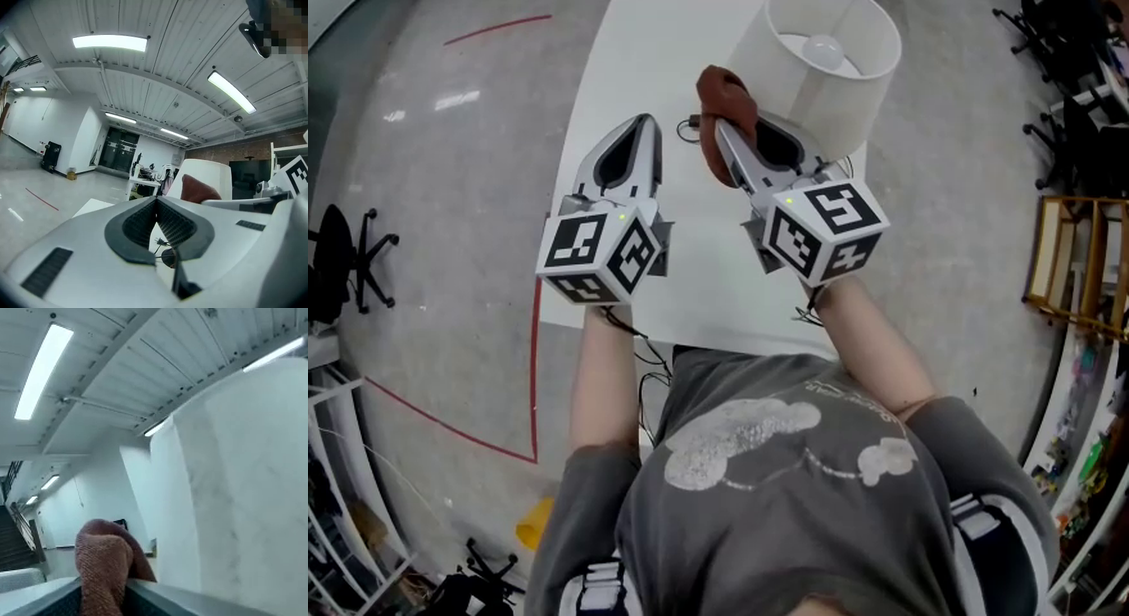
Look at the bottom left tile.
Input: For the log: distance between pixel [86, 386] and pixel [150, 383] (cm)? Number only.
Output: 117.5
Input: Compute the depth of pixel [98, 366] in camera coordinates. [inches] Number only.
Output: 76.9
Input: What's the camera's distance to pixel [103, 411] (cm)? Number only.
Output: 299.0
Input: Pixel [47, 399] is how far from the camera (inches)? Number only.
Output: 83.1
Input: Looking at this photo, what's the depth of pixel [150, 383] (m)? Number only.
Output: 2.884
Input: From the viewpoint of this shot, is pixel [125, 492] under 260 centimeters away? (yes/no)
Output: no
